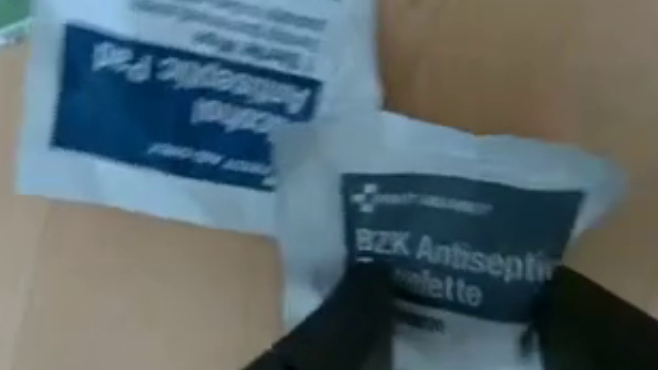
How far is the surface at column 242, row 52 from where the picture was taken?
3.7 inches
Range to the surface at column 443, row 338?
3.9 inches
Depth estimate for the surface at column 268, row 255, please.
4.1 inches
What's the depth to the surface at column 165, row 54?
3.8 inches
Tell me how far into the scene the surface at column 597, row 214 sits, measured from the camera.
3.7 inches
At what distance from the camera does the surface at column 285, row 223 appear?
3.9 inches
